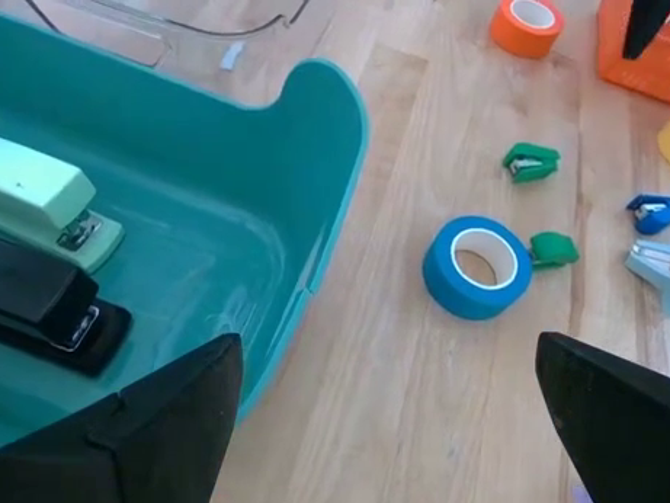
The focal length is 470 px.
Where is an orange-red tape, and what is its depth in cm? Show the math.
Pixel: (523, 23)
Edge pixels: (490, 29), (561, 29)
Size in the image = 561 - 490 = 71 px
Real size ≈ 6.1 cm
Depth = focal length × real size / size in the image = 470 × 6.1 / 71 = 40.4 cm
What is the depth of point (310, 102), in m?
0.211
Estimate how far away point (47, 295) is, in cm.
19.0
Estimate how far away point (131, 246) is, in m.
0.265
